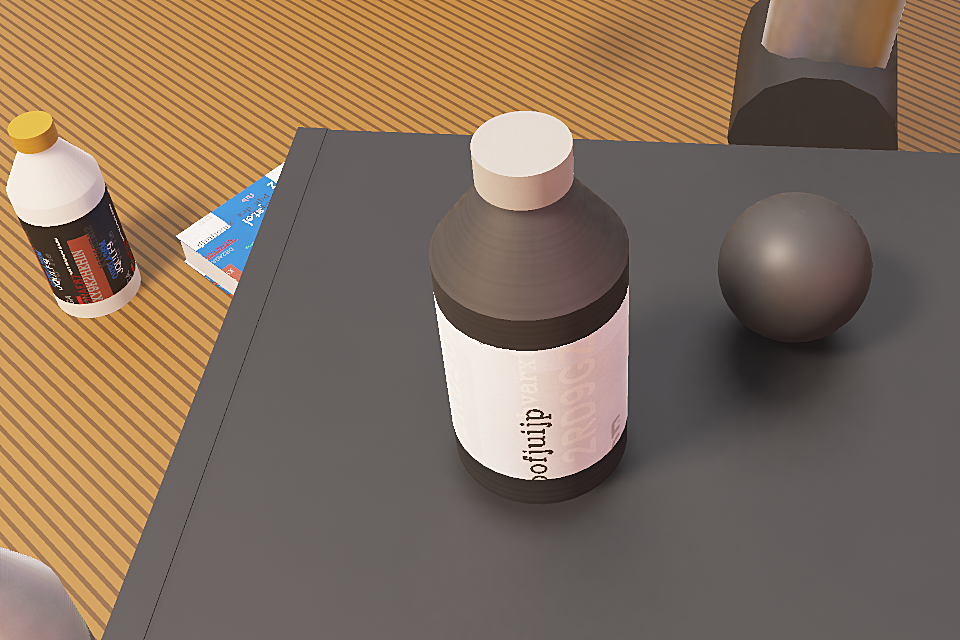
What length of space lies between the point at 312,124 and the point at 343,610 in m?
0.716

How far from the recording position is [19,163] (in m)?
0.870

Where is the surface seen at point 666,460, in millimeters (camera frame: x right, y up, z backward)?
(67, -51, -464)

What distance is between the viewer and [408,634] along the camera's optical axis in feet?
1.392

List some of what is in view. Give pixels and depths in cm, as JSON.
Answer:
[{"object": "bottle", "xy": [69, 220], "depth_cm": 88.6}]

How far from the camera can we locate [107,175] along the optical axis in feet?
3.495

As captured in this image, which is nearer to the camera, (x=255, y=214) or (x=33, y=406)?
(x=33, y=406)

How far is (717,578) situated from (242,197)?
0.646 m

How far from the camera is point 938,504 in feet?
1.452

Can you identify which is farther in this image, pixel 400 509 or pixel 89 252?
pixel 89 252

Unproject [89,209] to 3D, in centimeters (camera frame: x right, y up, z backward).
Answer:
(-27.2, 7.7, -89.2)

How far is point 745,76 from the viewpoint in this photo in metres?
0.853

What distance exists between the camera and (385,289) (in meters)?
0.534

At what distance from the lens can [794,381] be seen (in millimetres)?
484

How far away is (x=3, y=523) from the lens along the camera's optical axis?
32.78 inches

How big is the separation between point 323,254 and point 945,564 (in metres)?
0.277

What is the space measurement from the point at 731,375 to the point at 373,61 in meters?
0.729

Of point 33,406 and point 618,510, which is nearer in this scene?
point 618,510
